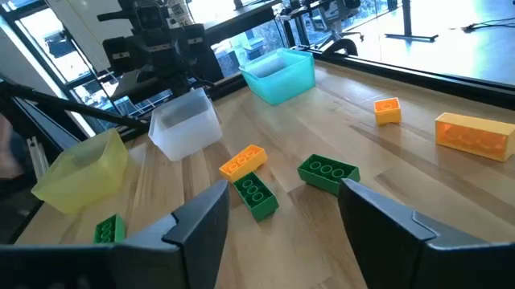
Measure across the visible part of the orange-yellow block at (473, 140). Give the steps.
Actual size ~ 3.6 cm
Endpoints: (471, 153), (478, 118)
Apparent size = sqrt((478 - 471)**2 + (153 - 118)**2) = 36 px
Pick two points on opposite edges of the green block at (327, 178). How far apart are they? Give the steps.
Actual size ~ 3.7 cm
Endpoints: (324, 190), (333, 160)
Apparent size = sqrt((333 - 324)**2 + (190 - 160)**2) = 31 px
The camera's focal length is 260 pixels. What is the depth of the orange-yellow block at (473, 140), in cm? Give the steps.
Depth = focal length * actual size / apparent size = 260 * 3.6 / 36 = 26.0 cm
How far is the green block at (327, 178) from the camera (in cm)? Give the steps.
Depth = focal length * actual size / apparent size = 260 * 3.7 / 31 = 31.0 cm
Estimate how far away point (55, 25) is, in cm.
292.6
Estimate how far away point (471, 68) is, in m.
2.156
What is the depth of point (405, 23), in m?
3.288
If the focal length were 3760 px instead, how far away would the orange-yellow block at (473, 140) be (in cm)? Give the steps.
Depth = focal length * actual size / apparent size = 3760 * 3.6 / 36 = 376.0 cm
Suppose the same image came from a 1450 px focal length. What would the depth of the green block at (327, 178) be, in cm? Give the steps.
Depth = focal length * actual size / apparent size = 1450 * 3.7 / 31 = 173.1 cm
